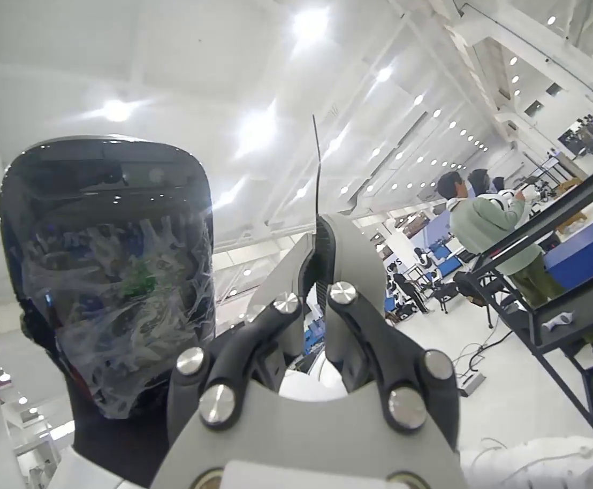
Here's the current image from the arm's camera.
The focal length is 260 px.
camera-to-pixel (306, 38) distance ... 2.97 meters
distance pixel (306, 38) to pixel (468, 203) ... 2.76 meters
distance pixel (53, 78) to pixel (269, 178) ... 3.04 meters
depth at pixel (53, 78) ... 2.45 meters
